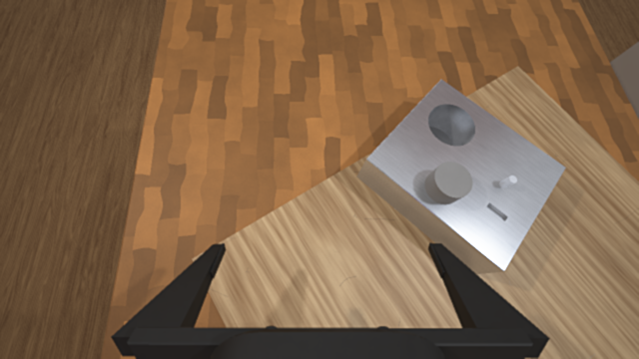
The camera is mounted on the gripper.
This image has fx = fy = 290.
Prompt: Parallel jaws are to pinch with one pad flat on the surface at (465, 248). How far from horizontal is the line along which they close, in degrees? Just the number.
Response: 0

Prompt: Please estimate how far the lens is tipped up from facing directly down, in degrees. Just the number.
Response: 22

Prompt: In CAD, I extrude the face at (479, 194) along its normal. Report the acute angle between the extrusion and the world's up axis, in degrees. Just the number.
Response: 0

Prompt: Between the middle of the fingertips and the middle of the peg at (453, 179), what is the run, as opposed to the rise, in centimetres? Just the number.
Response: 11

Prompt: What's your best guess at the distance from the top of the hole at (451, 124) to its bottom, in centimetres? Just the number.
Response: 4

